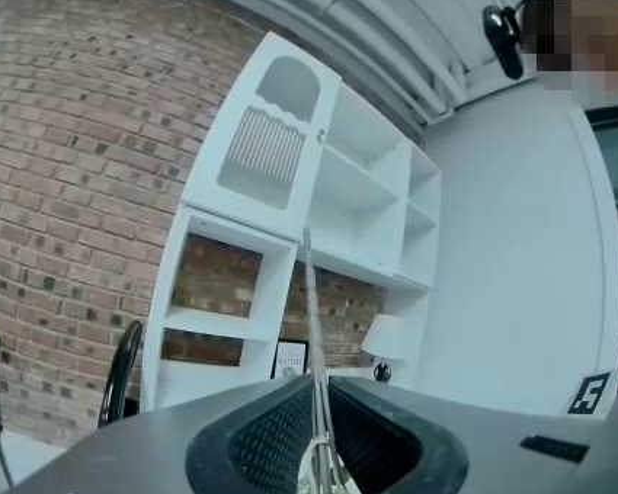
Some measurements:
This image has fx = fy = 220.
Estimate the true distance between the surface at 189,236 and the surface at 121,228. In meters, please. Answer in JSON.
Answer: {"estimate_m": 0.227}
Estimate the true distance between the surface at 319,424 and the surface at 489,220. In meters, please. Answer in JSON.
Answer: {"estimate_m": 1.281}
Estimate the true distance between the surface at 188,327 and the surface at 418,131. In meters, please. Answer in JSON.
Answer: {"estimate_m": 1.925}
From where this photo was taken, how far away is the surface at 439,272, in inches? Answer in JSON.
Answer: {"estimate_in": 39.9}
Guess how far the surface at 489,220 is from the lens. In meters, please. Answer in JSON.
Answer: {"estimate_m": 0.944}
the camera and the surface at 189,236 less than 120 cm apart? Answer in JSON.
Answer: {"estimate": true}
